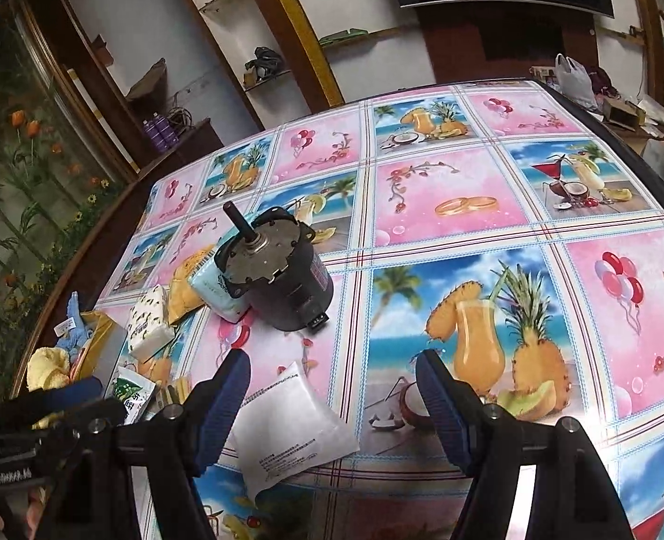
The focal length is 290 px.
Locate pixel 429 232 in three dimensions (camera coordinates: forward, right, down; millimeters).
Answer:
(213, 75, -29)

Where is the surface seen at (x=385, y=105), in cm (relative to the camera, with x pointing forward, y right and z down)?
(37.8, 8.0, -24.6)

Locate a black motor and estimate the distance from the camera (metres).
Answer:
(275, 273), 0.161 metres

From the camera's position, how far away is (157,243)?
1.342ft

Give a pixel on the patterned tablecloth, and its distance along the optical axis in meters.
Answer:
(500, 203), 0.204 meters

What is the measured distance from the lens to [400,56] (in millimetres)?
1109

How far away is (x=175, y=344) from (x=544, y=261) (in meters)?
0.312

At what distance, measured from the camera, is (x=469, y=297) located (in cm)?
16.6

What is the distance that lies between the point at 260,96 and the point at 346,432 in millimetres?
1540

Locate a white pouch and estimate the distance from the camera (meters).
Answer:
(288,424), 0.148 meters

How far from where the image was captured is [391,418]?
0.452 ft

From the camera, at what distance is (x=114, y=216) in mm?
1010

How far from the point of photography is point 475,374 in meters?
0.135

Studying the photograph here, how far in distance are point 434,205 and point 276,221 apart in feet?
0.432

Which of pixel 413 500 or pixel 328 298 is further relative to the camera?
pixel 328 298

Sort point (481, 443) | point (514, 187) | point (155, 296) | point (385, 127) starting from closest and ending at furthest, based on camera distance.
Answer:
point (481, 443) → point (514, 187) → point (155, 296) → point (385, 127)

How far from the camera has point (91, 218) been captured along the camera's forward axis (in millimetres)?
934

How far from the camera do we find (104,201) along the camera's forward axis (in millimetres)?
996

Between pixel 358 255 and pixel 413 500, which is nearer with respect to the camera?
pixel 413 500

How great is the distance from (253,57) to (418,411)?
1580mm
